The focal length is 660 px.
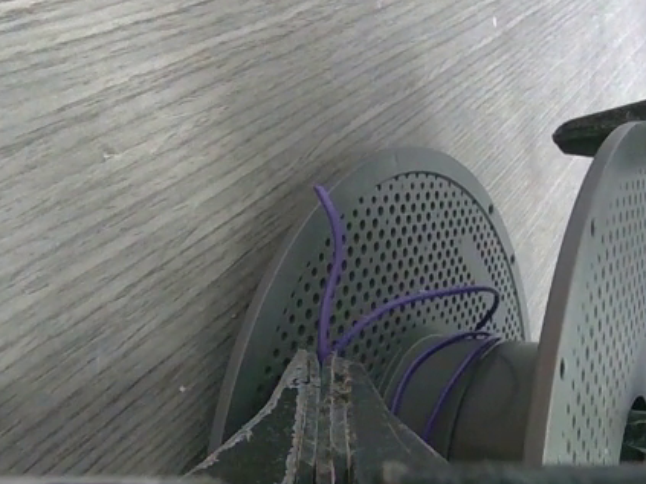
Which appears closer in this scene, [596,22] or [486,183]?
[486,183]

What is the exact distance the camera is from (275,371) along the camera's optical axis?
0.155 m

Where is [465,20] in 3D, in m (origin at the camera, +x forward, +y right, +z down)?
(0.264, 0.056, -0.087)

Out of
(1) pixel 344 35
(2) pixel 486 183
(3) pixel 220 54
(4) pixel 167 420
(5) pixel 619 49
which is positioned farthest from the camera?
(5) pixel 619 49

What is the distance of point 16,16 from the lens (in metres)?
0.120

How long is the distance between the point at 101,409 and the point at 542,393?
0.267 feet

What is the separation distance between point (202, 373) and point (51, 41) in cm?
7.3

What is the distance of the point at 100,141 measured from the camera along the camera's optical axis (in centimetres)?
13.1

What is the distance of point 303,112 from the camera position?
18.1 cm

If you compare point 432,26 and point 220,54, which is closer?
point 220,54

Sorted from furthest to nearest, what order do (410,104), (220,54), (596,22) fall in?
(596,22), (410,104), (220,54)

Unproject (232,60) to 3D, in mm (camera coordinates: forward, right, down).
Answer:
(161, -21, -43)

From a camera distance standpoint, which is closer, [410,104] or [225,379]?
[225,379]

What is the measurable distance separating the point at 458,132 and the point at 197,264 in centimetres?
14.2

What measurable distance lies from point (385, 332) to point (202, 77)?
0.088 metres

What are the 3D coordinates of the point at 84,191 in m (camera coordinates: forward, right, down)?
(0.127, -0.045, -0.009)

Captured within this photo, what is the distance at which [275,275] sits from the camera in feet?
0.516

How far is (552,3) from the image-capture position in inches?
13.82

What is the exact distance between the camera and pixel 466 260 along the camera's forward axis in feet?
0.771

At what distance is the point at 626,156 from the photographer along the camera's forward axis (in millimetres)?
141

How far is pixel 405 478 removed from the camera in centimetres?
3.3

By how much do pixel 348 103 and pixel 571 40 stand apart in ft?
0.771

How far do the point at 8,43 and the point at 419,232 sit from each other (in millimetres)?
130
